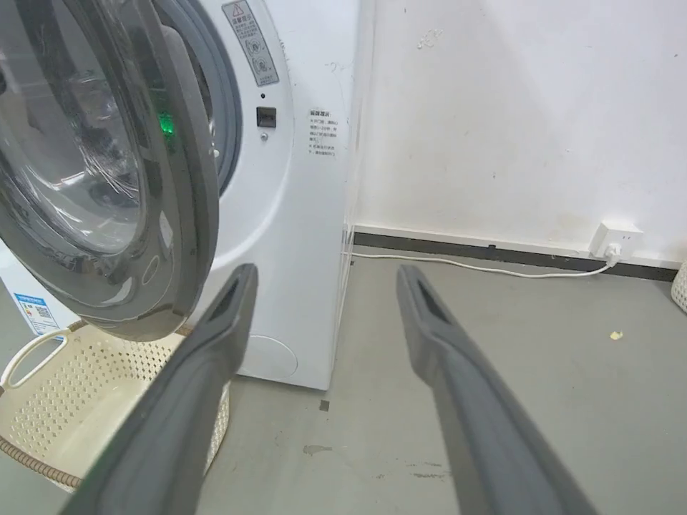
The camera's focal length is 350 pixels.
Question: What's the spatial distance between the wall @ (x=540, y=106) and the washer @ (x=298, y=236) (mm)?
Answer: 708 millimetres

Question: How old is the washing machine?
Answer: I can't tell the washing machine's age from the photo.

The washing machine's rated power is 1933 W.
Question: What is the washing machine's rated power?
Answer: The washing machine's rated power is 1933 W.

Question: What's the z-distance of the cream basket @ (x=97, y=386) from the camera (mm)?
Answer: 576 millimetres

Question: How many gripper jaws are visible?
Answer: Two jaws.

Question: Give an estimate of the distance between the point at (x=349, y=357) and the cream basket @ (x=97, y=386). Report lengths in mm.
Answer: 466 millimetres

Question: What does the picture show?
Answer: A gripper's two grey jaws face a white front-loading washing machine with its round door open, beside a cream basket on a grey floor and a white wall with a plugged-in cable.

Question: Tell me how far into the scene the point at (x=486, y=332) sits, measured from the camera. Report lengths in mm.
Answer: 813 millimetres

